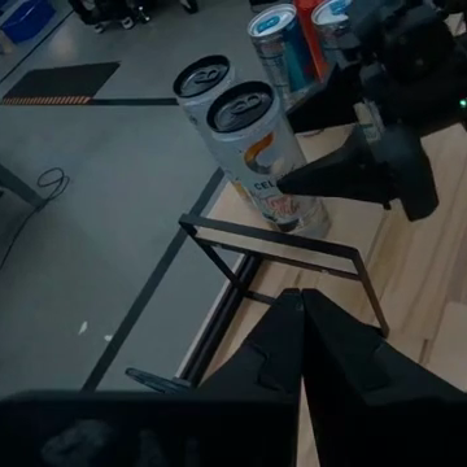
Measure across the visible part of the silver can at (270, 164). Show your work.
Actual size ≈ 5.7 cm
Opposite edges: (237, 179), (301, 151)
Size in the image = √((301 - 237)² + (179 - 151)²) = 70 px
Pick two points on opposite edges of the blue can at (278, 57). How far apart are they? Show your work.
Actual size ≈ 4.6 cm
Opposite edges: (263, 64), (306, 45)
Size in the image = √((306 - 263)² + (64 - 45)²) = 47 px
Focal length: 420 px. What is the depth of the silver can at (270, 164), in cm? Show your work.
Distance = focal length · actual size / size in the image = 420 · 5.7 / 70 = 34.2 cm
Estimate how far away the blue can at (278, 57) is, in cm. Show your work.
Distance = focal length · actual size / size in the image = 420 · 4.6 / 47 = 41.1 cm
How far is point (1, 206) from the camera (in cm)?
273.0
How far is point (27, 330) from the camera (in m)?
1.96
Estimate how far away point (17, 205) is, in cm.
266.9
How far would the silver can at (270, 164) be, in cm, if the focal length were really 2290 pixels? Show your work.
Distance = focal length · actual size / size in the image = 2290 · 5.7 / 70 = 186.5 cm
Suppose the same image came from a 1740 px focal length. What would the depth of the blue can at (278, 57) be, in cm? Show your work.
Distance = focal length · actual size / size in the image = 1740 · 4.6 / 47 = 170.3 cm
